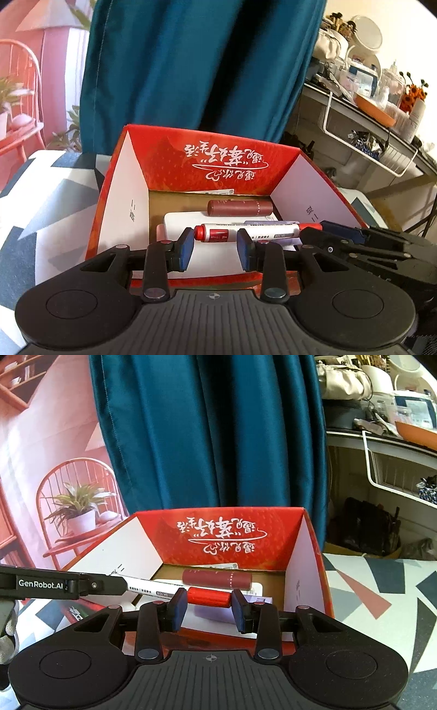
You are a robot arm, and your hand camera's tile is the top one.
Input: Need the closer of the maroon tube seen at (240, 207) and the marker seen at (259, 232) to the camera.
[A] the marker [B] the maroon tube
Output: A
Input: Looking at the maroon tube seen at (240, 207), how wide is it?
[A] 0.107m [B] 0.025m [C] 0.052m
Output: B
